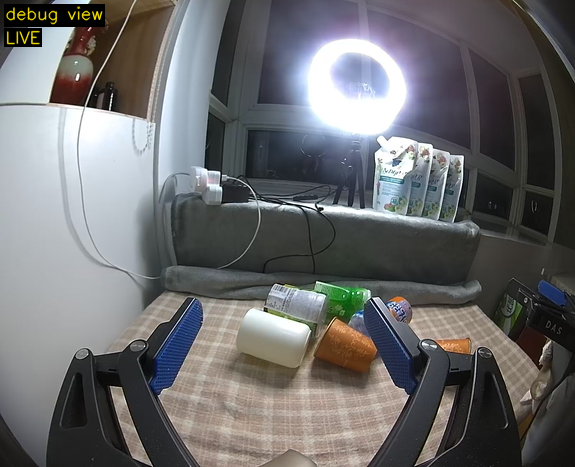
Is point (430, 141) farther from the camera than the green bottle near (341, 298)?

yep

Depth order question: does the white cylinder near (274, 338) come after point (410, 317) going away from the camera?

nope

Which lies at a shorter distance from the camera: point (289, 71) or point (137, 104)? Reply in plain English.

Between point (137, 104) and point (289, 71), the nearer to the camera turns out to be point (137, 104).

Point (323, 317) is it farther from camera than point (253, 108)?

nope

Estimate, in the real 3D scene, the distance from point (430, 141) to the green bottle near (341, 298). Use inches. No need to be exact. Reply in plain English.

Straight-line distance, point (430, 141) to the green bottle near (341, 298): 49 inches.

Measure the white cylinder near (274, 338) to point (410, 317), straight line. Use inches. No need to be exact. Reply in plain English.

The actual distance between the white cylinder near (274, 338) and point (410, 317) is close to 10 inches.

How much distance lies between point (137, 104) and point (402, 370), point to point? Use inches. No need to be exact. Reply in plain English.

distance from point (137, 104) to point (402, 370) is roughly 24 inches

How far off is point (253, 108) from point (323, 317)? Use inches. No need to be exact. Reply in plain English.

Between point (323, 317) and point (253, 108), the distance is 43 inches.

